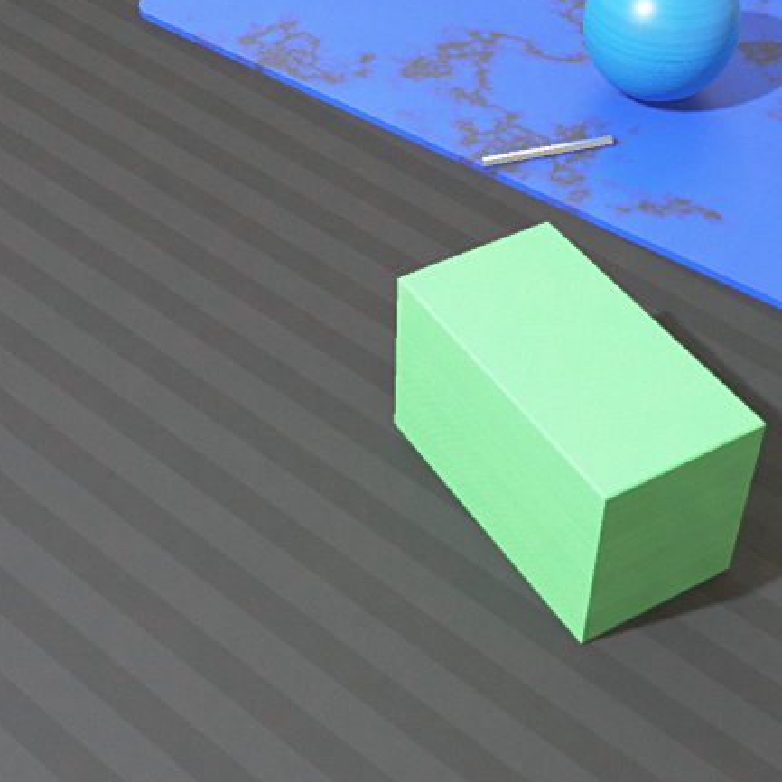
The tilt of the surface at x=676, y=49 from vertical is 12°.
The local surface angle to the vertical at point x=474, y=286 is 90°.
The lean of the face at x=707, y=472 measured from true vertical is 0°.
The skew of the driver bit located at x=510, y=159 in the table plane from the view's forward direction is 72°.
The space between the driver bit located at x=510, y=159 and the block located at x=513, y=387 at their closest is 0.098 meters.
